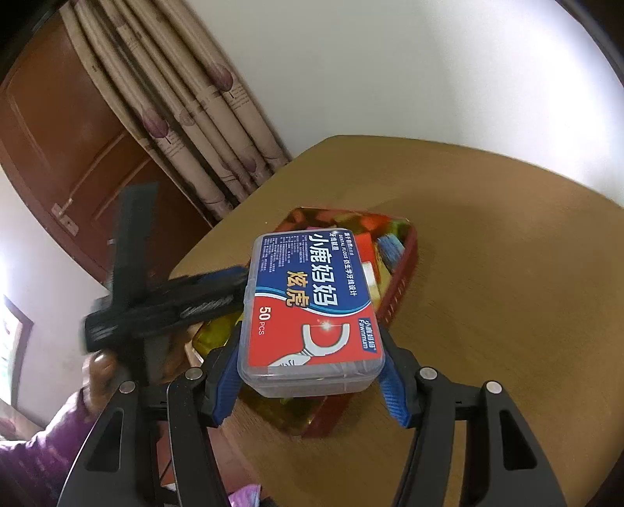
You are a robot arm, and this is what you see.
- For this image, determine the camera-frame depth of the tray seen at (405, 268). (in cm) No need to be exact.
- 23 cm from the camera.
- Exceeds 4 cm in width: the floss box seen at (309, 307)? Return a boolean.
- true
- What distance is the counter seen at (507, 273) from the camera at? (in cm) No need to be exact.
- 21 cm, roughly.
